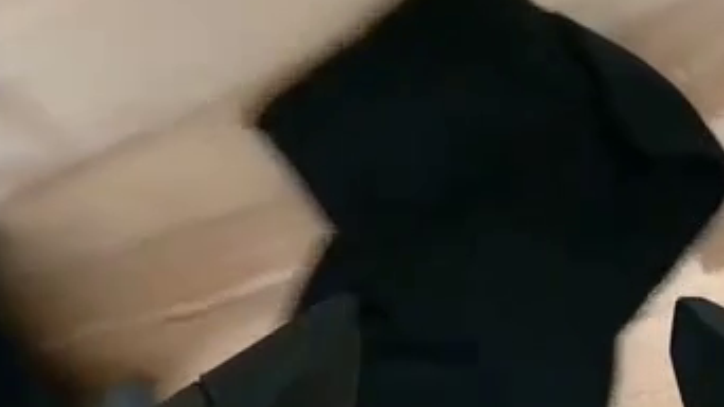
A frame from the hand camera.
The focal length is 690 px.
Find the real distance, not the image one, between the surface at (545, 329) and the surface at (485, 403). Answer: approx. 0.033 m
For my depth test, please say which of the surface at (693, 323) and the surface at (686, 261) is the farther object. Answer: the surface at (686, 261)
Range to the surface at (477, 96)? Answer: approx. 0.187 m
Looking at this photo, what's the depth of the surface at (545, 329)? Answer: approx. 0.207 m
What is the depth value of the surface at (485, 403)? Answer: approx. 0.219 m
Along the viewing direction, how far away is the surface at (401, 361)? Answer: approx. 0.221 m
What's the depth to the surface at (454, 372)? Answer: approx. 0.218 m
